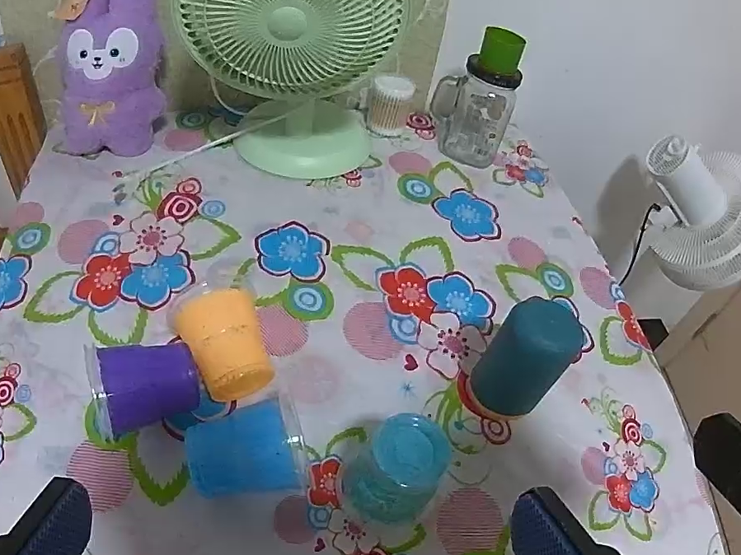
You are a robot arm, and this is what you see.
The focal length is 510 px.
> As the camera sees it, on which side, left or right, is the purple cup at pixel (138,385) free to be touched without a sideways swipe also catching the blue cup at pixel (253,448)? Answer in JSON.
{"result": "left"}
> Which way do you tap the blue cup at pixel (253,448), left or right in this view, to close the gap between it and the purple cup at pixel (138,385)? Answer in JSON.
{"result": "left"}
